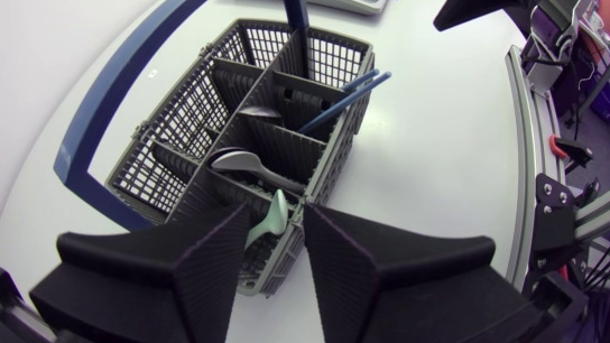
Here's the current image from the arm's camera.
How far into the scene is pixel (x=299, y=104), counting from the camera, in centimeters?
22.1cm.
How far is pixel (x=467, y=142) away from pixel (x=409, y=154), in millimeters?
92mm.
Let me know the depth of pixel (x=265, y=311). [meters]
0.228m.
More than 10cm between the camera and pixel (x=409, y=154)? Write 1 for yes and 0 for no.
1
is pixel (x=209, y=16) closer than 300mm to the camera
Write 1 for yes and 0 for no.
0
